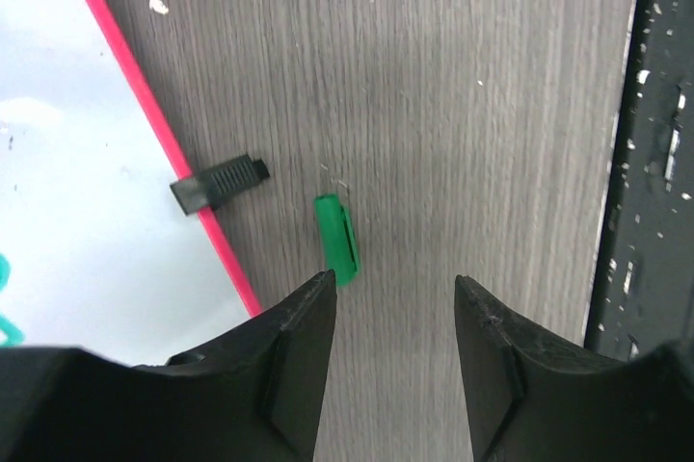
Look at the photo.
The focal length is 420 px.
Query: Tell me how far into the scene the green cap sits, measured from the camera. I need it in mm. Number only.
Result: 187
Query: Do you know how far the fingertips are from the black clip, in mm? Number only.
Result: 77
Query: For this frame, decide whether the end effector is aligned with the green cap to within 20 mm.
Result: No.
